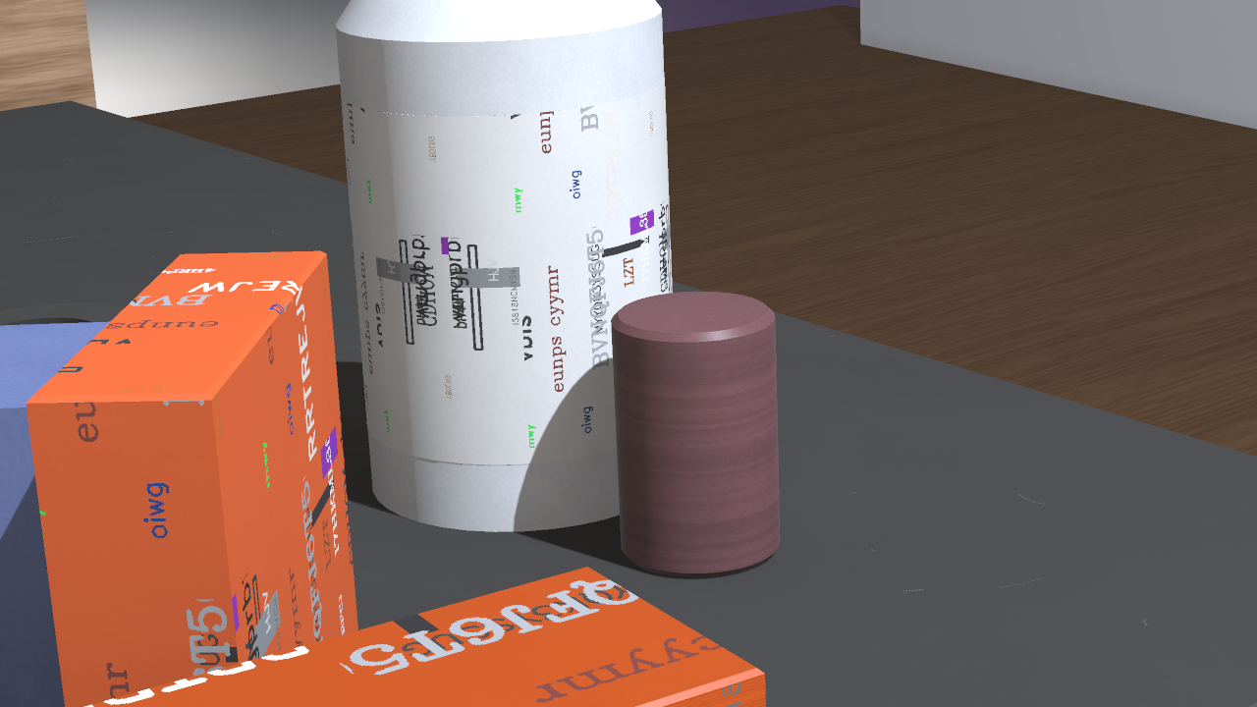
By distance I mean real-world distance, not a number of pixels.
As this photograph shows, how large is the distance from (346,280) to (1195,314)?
9.250 feet

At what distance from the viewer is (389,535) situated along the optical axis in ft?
1.495

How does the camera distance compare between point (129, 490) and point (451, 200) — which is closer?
point (129, 490)

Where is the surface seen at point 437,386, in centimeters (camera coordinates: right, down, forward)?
(-4.0, 0.7, 44.9)

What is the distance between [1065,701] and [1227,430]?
253.6 centimetres

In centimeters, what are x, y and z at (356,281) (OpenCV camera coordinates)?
(-5.8, -1.5, 46.5)

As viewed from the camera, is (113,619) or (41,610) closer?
(113,619)

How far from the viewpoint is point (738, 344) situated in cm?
41.5

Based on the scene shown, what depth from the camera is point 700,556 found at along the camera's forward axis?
42.5 centimetres

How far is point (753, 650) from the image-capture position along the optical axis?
39.5cm

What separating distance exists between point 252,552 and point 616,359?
11.6 centimetres

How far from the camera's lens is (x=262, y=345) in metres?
0.335

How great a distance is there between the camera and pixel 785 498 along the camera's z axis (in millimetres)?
467

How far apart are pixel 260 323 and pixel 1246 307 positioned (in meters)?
3.162

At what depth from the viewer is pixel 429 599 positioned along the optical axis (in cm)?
42.3

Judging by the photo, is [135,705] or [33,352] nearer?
[135,705]

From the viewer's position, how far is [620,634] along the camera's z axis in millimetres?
310
